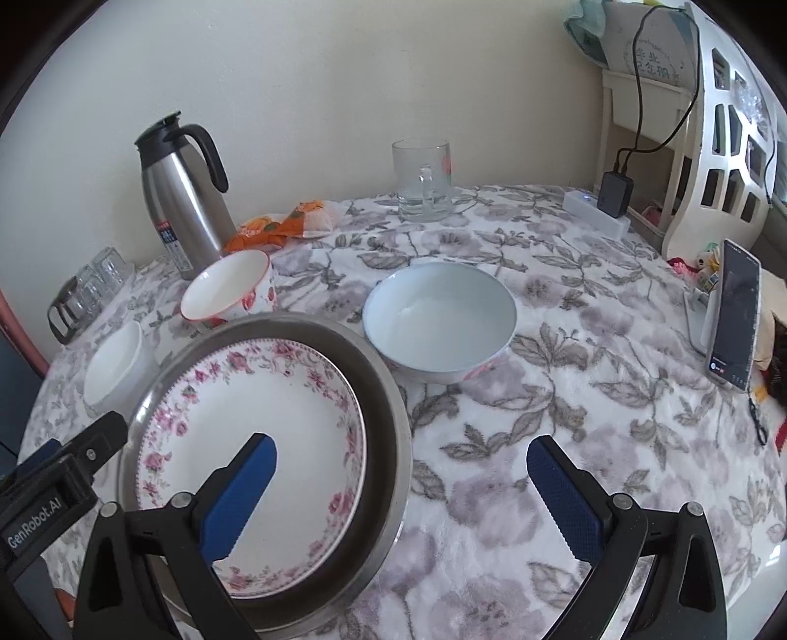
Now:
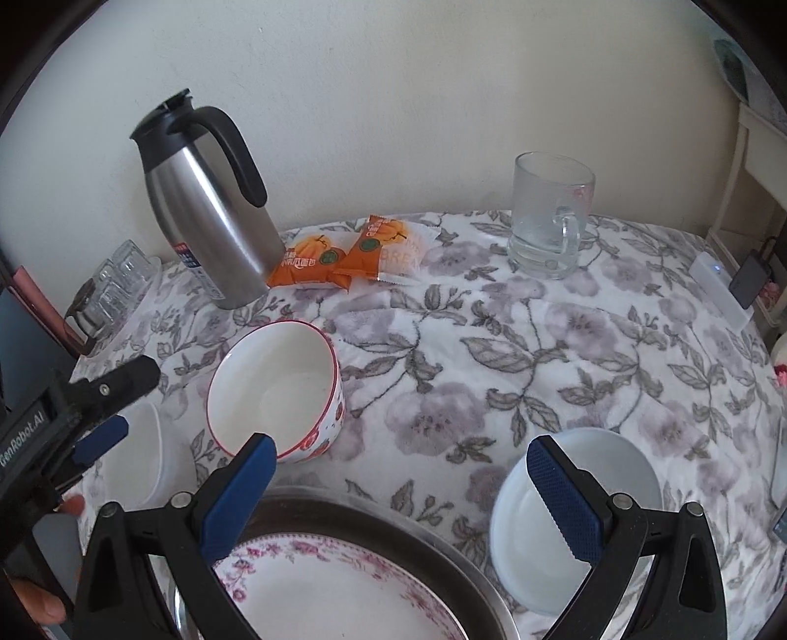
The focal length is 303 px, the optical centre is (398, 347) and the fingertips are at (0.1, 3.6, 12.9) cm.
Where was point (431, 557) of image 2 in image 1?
[325, 333]
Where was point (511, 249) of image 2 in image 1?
[401, 210]
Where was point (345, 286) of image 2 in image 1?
[281, 244]
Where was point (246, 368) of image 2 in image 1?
[208, 289]
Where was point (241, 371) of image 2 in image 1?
[204, 291]
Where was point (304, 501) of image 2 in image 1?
[240, 326]
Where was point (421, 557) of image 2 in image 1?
[318, 336]
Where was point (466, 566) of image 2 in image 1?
[347, 333]
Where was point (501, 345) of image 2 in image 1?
[386, 255]
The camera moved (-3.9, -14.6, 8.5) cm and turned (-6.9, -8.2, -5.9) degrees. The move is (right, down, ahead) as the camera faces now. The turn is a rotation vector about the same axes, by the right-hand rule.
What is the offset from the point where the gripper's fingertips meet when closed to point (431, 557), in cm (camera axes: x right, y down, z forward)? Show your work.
Same point in image 1: (325, 333)
Lens distortion: too large to triangulate
Depth by eye ≈ 12.6 cm
Right of the camera ≈ 1.6 cm
Down from the camera ≈ 10.6 cm
Offset = (right, down, depth) − fingertips = (1.6, 10.6, 12.6) − (0.1, 3.6, 12.9) = (1.5, 7.0, -0.3) cm
Between the fingers? no
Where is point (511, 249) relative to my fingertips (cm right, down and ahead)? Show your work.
Same point in image 1: (401, 210)
Lens distortion: too large to triangulate
Depth by eye ≈ 30.5 cm
Right of the camera ≈ 12.4 cm
Down from the camera ≈ -10.7 cm
Offset = (right, down, depth) − fingertips = (12.4, -10.7, 30.5) − (0.1, 3.6, 12.9) = (12.3, -14.3, 17.6) cm
Between the fingers? no
